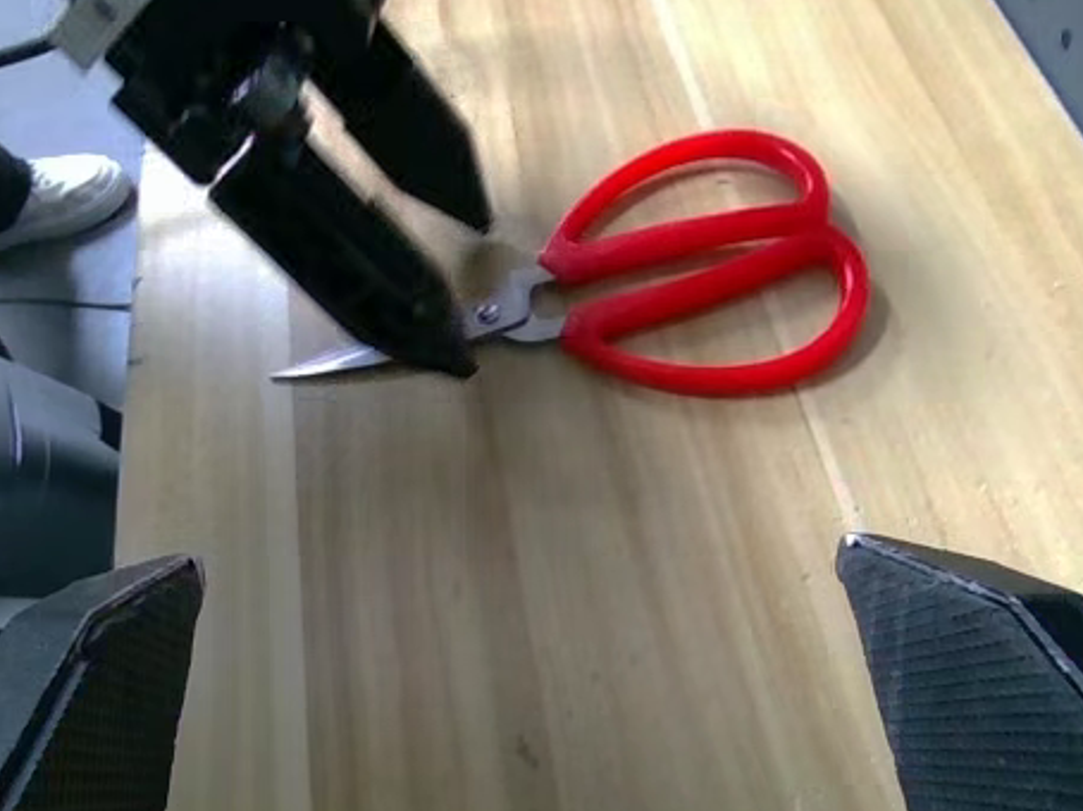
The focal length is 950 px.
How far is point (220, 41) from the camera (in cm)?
19.9
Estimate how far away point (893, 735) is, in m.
0.094
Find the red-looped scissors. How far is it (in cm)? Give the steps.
Position in the image: (793, 237)
Edges: (562, 221), (867, 302)
Size in the image = sqrt((867 - 562)**2 + (302 - 221)**2) = 316 px
Physical size ~ 8.8 cm
Distance from the camera = focal length * physical size / size in the image = 950 * 8.8 / 316 = 26.5 cm
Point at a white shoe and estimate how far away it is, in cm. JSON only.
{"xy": [77, 194], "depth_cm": 131.4}
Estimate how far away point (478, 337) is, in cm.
27.0
